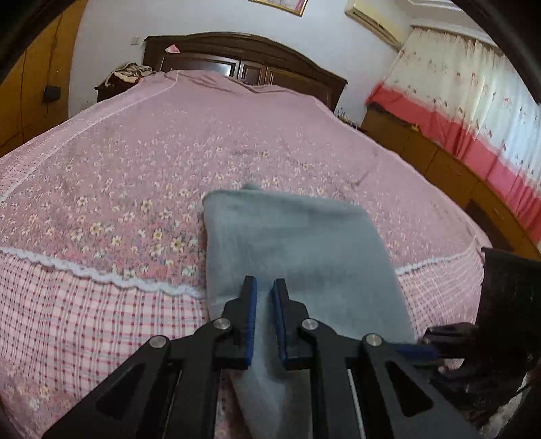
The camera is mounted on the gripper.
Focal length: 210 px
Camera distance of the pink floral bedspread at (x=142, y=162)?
237 mm
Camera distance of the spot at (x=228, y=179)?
252 mm
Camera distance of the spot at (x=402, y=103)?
1823 mm
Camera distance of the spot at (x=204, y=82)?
1159 mm
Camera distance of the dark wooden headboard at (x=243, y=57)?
1517 mm
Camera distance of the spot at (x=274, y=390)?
77 mm
